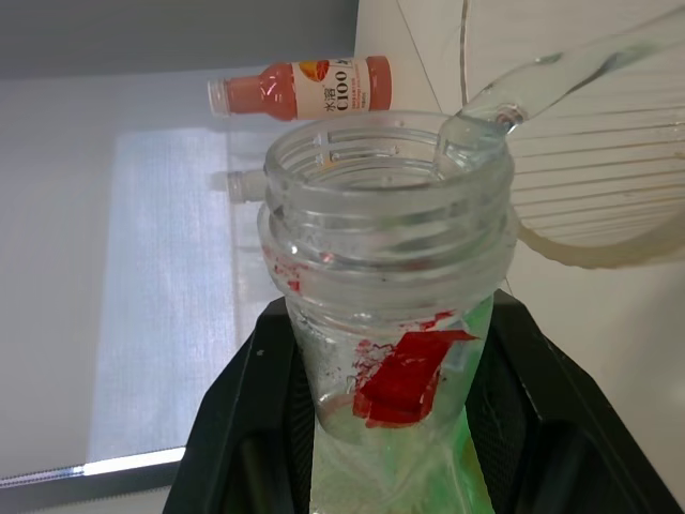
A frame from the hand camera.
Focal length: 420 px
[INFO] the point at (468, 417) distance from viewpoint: 0.078 m.
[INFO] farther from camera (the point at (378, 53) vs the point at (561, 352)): The point at (378, 53).
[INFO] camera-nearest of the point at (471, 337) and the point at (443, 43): The point at (471, 337).
